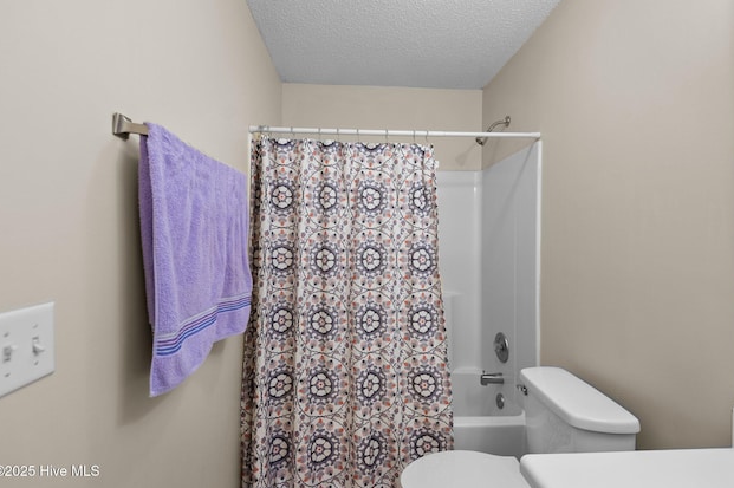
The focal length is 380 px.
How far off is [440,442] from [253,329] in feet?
3.34

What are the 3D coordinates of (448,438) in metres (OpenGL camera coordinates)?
(0.38, -0.91, -1.77)

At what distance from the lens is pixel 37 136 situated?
21.7 inches

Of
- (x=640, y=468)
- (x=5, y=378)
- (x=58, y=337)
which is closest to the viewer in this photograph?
(x=5, y=378)

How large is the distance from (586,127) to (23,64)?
164 cm

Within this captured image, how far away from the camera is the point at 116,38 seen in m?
0.74

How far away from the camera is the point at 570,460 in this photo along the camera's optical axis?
0.79m

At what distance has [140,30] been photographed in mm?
828

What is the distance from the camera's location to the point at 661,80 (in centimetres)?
111

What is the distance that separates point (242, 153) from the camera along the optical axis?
169 cm

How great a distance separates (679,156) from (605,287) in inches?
19.8

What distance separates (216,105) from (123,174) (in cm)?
63

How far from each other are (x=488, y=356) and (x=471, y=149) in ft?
4.68

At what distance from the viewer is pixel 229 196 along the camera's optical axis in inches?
50.7

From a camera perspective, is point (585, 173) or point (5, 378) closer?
point (5, 378)

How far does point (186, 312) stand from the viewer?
2.90ft

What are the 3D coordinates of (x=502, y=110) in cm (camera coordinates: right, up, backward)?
(82, 81, -229)

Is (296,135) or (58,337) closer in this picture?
(58,337)

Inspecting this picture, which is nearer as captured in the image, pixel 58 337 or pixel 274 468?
pixel 58 337

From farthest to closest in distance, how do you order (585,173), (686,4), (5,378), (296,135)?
(296,135)
(585,173)
(686,4)
(5,378)

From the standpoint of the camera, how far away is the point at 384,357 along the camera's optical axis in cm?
176

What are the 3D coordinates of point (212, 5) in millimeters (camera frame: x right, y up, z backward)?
(-512, 791, -1260)

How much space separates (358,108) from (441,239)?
1.07 metres
